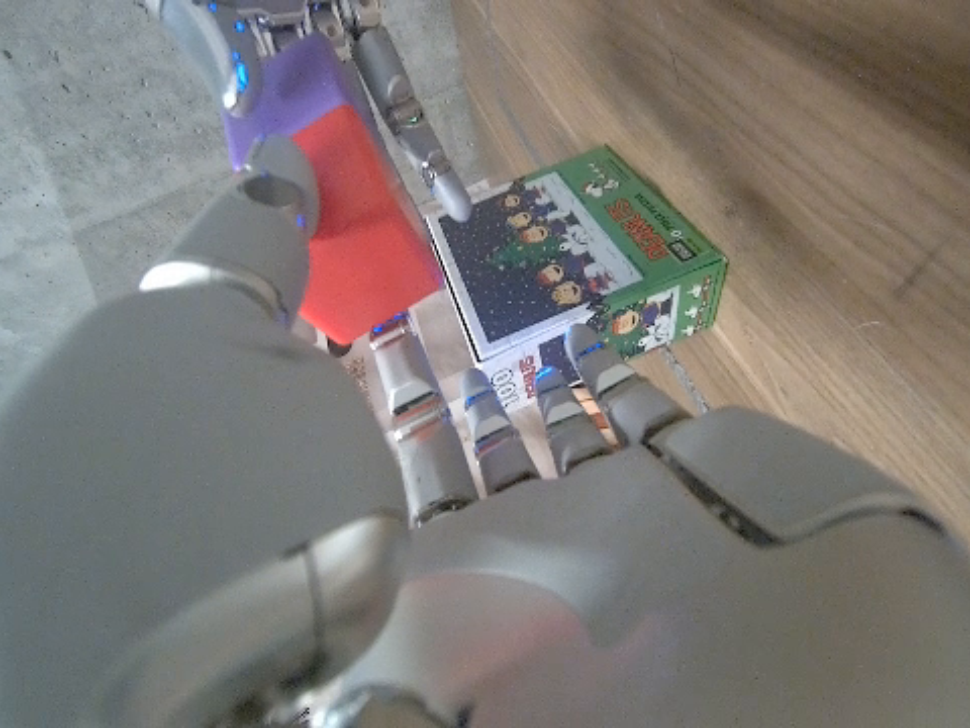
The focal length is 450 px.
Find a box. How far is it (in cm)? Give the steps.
Position in the image: (576, 249)
Edges: (460, 314), (690, 225)
Span in the image = √((690 - 460)² + (314 - 225)²) = 247 px
Actual span ≈ 14.9 cm
Depth = focal length × actual span / span in the image = 450 × 14.9 / 247 = 27.1 cm
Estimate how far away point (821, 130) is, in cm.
17.4
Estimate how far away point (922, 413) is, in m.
0.174
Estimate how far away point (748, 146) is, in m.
0.213
